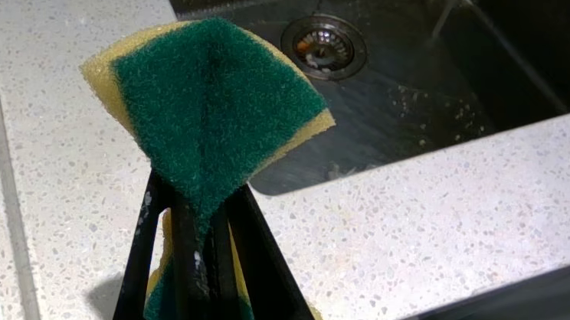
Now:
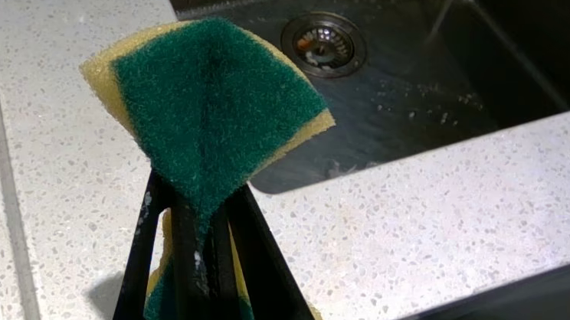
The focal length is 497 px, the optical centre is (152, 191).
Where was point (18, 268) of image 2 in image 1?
[19, 268]
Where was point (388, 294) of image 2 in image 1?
[386, 295]
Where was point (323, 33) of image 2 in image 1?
[323, 35]
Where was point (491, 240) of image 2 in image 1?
[490, 241]
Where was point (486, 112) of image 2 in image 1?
[486, 115]
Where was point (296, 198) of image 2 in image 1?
[296, 200]
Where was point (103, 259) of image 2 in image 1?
[102, 260]
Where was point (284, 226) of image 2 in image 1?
[284, 228]
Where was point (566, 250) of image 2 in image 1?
[564, 252]
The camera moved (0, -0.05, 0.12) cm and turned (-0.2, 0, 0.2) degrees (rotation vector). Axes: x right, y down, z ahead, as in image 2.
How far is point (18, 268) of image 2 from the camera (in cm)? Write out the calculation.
Same point in image 1: (19, 268)
Lens distortion: small
Corrected for the turn = (19, 268) rotated by (0.2, 0, -0.2) degrees = (19, 267)
Shift in x = 19 - 18 = 1 px, too small to triangulate
Depth by eye ≈ 27.8 cm
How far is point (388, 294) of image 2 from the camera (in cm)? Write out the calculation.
Same point in image 1: (386, 295)
Lens distortion: small
Corrected for the turn = (386, 295) rotated by (0.2, 0, -0.2) degrees = (386, 292)
Shift in x = 386 - 388 = -2 px, too small to triangulate
Depth by eye ≈ 28.5 cm
